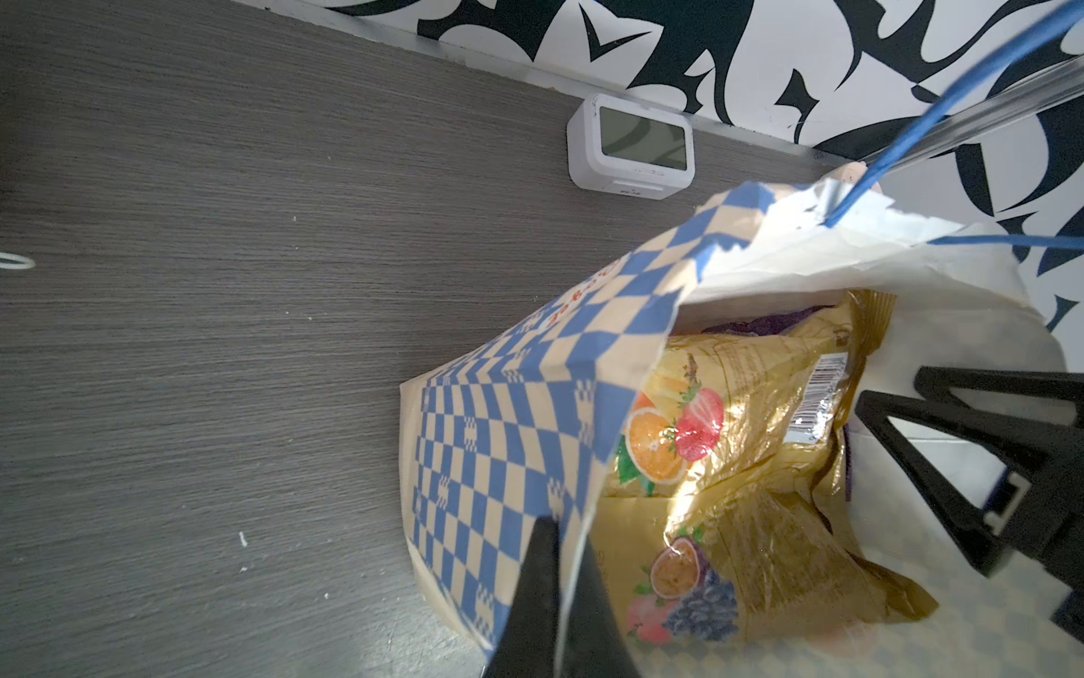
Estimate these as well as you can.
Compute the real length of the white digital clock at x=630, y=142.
Around 14.3 centimeters
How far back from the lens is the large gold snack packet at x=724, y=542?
Around 20.1 centimeters
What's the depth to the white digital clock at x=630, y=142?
Around 38.4 centimeters
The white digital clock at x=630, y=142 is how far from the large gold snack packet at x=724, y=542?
Around 33.6 centimeters
